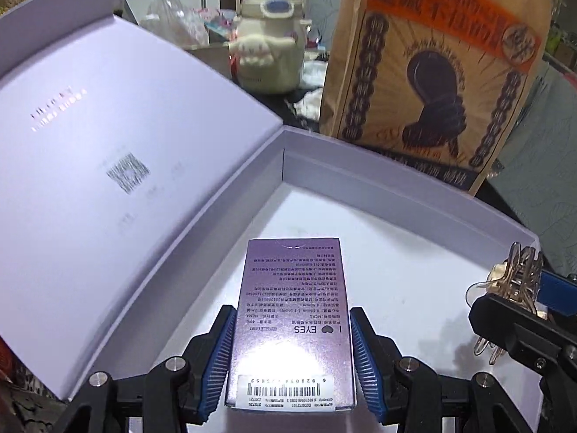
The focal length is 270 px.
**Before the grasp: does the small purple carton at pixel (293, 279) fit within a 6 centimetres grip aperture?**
yes

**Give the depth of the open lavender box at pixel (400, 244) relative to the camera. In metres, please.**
roughly 0.199 metres

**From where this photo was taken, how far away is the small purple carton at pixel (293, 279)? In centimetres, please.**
roughly 12.5 centimetres

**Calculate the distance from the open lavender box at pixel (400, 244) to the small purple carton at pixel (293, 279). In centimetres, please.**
roughly 11.4 centimetres

